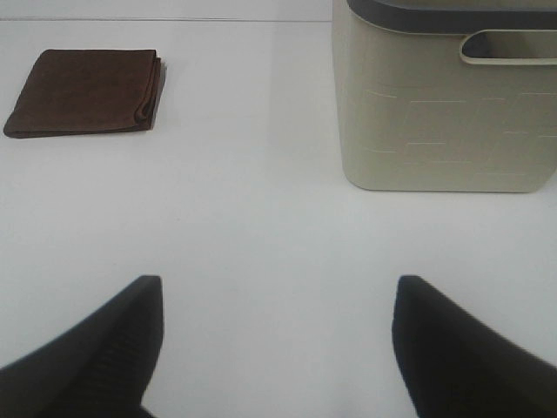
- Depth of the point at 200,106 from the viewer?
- 55.7 centimetres
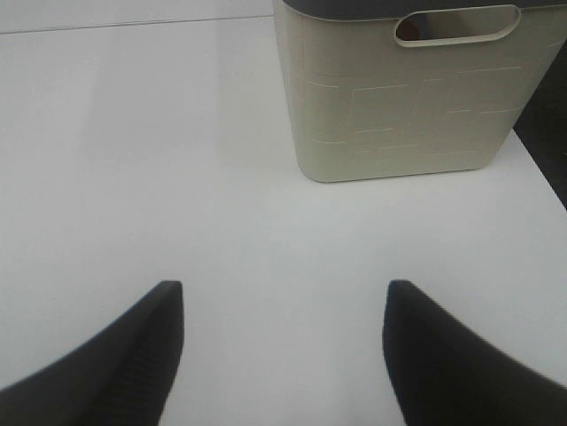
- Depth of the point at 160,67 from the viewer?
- 60.4 centimetres
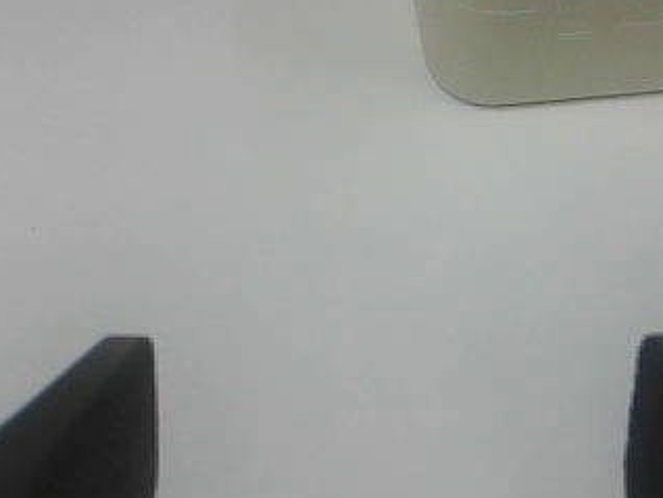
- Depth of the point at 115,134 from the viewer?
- 46.4 centimetres
